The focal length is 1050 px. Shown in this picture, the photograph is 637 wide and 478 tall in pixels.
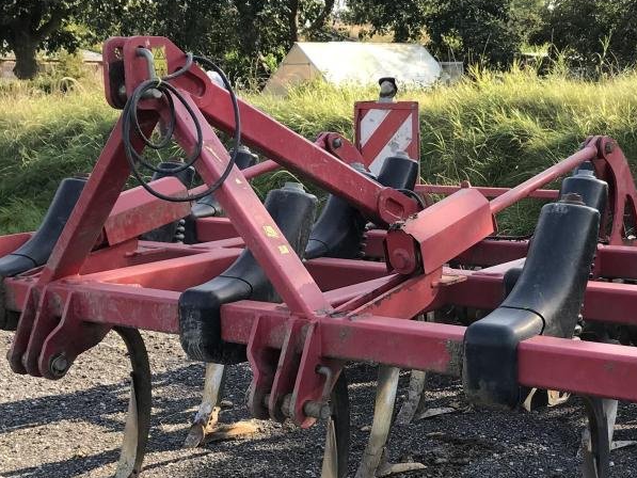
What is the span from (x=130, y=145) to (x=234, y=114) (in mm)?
346

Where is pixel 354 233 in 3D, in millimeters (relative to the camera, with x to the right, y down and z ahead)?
(140, -21, 4019)

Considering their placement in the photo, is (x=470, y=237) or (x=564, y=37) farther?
(x=564, y=37)

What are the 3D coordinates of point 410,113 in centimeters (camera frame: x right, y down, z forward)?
(49, -66, 562)

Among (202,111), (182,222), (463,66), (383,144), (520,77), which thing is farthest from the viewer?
(463,66)

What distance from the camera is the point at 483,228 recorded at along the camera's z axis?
325cm

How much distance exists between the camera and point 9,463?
4.05 m

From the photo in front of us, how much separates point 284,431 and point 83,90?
1227 centimetres

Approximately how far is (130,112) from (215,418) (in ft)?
5.87

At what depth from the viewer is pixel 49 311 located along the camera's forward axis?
3171mm

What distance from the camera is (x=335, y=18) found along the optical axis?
18576mm

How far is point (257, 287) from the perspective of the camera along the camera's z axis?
2.98 m

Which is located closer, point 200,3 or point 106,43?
point 106,43

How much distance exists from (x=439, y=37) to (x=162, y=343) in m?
13.1

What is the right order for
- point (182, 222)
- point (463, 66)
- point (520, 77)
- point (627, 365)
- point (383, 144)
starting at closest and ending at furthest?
point (627, 365) < point (182, 222) < point (383, 144) < point (520, 77) < point (463, 66)

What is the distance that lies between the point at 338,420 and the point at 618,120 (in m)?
4.58

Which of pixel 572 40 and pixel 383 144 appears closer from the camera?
pixel 383 144

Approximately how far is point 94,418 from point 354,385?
3.93 feet

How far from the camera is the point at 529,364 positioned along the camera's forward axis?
7.25ft

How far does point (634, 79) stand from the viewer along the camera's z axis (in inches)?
307

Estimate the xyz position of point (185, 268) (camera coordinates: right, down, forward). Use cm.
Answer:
(-43, 10, 355)

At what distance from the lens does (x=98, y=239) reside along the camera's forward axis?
131 inches

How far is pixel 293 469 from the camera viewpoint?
12.5ft
